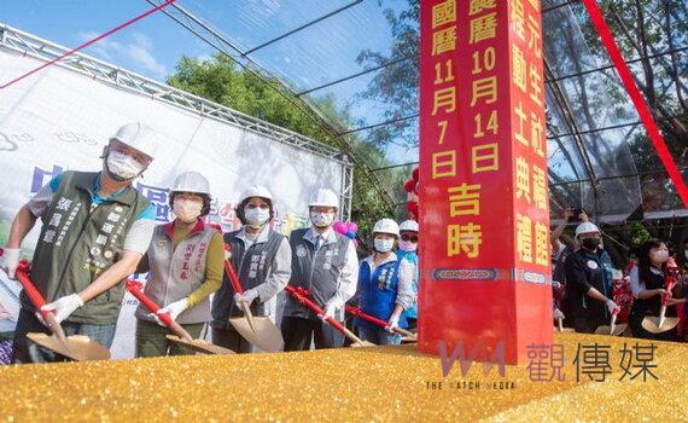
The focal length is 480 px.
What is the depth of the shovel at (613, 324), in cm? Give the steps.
Edges: (594, 331), (625, 331)
True span: about 22.0 cm
Span in pixels = 625 - 594 = 31 px
Distance from the camera = focal length * true span / span in pixels = 480 * 22.0 / 31 = 340.6 cm
